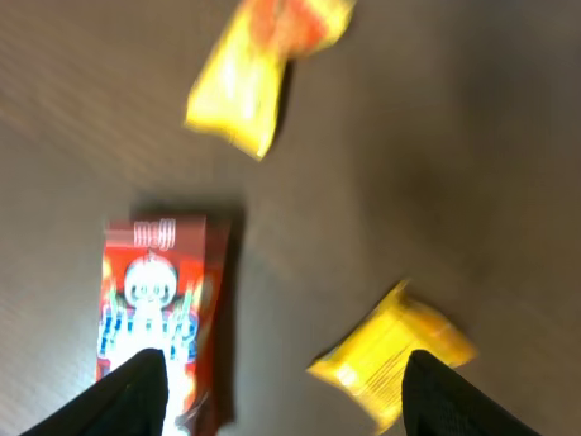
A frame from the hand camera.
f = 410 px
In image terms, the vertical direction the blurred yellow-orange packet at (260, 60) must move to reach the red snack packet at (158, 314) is down.
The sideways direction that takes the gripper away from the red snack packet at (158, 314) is right.
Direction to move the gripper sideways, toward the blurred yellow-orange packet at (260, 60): left.
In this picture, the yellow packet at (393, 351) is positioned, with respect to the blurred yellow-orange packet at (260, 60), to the right.
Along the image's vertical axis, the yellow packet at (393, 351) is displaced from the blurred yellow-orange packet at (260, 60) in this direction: down.
